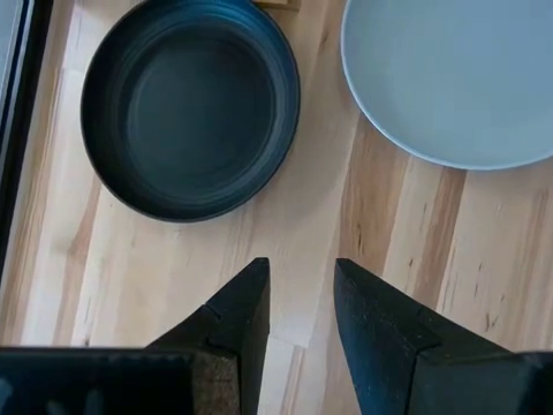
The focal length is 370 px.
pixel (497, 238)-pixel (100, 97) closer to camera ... pixel (497, 238)
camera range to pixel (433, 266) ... 28.7 cm
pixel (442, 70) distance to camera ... 28.7 cm
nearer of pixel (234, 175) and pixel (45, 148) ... pixel (234, 175)
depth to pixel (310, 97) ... 31.2 cm
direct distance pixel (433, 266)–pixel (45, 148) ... 37.5 cm
